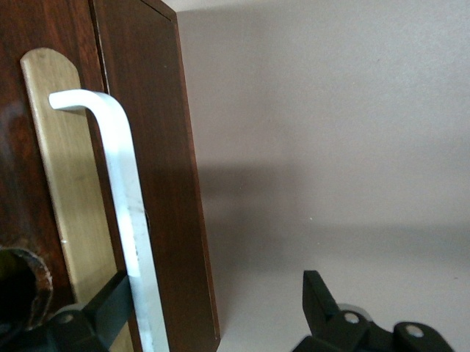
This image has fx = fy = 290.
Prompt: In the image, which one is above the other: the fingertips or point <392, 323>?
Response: the fingertips

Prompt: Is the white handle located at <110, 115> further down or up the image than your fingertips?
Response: up

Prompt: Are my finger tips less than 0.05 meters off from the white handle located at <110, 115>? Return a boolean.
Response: false

